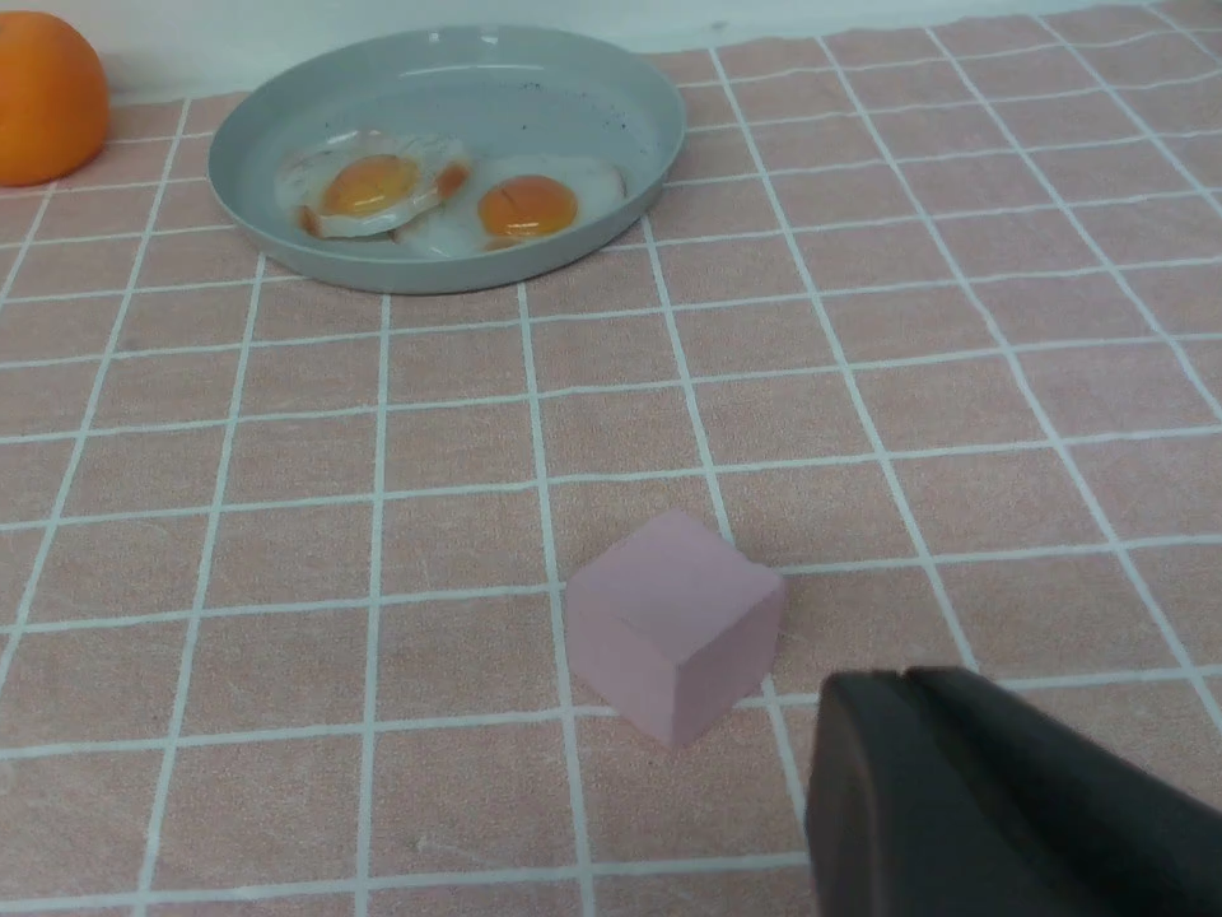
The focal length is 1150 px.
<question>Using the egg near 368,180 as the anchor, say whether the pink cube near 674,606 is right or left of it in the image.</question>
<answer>right</answer>
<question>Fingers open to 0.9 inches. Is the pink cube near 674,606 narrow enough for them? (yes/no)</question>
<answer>no</answer>
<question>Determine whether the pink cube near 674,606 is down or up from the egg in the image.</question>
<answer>down</answer>
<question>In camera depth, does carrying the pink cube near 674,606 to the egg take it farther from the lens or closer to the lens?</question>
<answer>farther</answer>
